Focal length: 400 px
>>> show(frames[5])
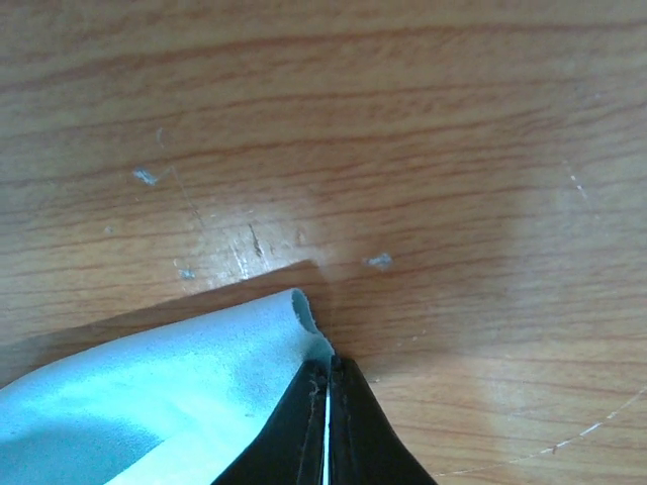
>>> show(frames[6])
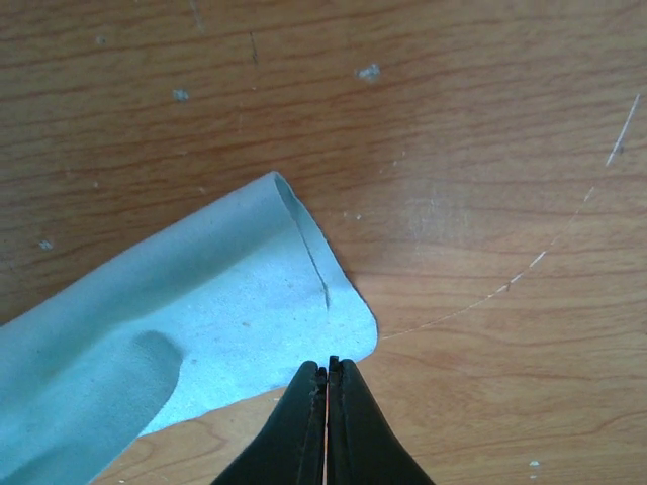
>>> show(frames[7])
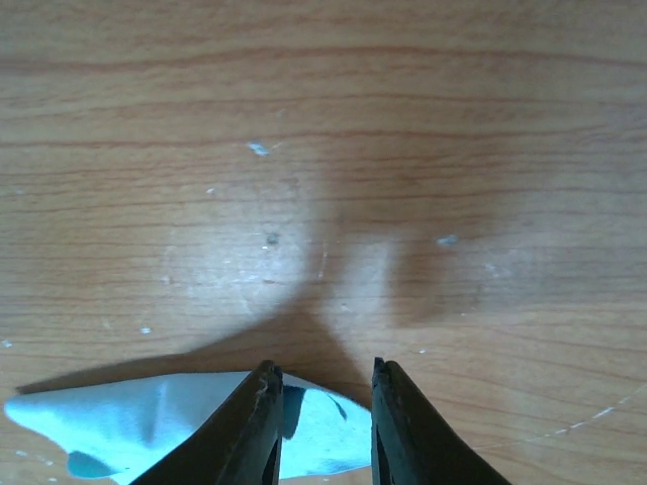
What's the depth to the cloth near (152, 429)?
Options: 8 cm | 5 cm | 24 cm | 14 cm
14 cm
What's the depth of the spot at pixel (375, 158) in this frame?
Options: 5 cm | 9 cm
9 cm
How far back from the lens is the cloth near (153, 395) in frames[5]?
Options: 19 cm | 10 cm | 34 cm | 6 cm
10 cm
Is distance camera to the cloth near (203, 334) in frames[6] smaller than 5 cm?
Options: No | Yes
No
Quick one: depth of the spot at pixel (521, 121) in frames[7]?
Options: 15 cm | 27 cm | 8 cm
8 cm
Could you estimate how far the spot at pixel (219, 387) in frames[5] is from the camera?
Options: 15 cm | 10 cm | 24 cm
10 cm
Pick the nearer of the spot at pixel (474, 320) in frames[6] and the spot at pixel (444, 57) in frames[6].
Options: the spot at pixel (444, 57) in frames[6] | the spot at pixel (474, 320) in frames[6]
the spot at pixel (444, 57) in frames[6]
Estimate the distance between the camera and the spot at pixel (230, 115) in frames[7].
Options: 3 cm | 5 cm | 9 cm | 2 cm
9 cm
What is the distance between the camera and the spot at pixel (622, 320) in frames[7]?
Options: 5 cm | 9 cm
9 cm
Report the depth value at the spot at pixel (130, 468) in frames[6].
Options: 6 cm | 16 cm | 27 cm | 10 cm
16 cm
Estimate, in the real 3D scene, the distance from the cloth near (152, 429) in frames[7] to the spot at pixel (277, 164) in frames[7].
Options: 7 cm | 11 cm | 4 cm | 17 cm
11 cm
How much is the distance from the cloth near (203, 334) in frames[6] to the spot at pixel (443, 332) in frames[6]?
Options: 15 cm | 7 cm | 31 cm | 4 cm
7 cm
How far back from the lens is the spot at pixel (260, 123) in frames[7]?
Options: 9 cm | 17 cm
9 cm
